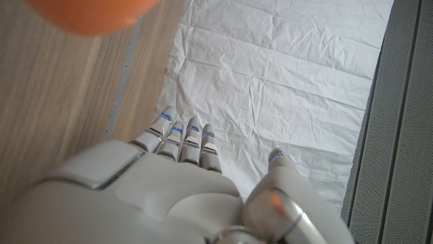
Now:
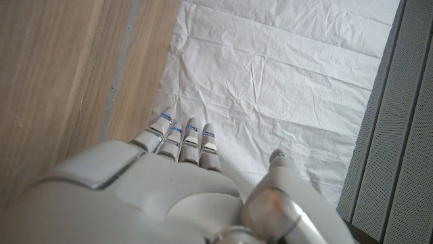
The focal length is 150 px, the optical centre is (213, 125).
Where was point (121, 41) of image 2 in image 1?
[117, 80]
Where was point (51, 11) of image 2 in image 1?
[37, 76]
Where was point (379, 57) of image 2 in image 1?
[370, 78]
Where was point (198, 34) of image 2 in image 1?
[196, 57]
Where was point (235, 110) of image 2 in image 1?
[234, 134]
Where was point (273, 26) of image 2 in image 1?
[270, 48]
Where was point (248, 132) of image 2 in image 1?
[248, 155]
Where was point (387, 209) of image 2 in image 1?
[381, 221]
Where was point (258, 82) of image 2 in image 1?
[256, 104]
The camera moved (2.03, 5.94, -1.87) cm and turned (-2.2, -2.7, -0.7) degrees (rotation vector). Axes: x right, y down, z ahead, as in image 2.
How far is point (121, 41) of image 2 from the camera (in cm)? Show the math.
Match in image 1: (117, 80)
Lens distortion: small, but non-square pixels can throw off triangulation
Depth by eye: about 26.1 cm
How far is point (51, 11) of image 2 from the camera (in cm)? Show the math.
Match in image 1: (37, 76)
Lens distortion: small, but non-square pixels can throw off triangulation
Depth by eye: about 14.5 cm
